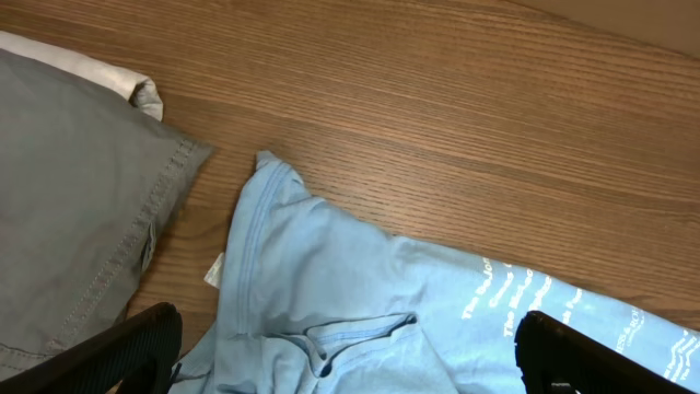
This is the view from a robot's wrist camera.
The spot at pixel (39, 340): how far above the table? About 6.4 cm
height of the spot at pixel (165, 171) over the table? About 5.6 cm
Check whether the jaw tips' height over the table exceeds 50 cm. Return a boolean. False
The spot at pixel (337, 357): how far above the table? About 1.9 cm
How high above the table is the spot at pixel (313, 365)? About 2.0 cm
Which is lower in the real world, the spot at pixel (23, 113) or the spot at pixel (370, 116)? The spot at pixel (370, 116)
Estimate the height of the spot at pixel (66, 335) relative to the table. About 6.0 cm
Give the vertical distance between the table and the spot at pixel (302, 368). About 1.5 cm
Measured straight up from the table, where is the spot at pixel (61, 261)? About 6.7 cm
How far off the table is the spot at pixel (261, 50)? About 0.0 cm
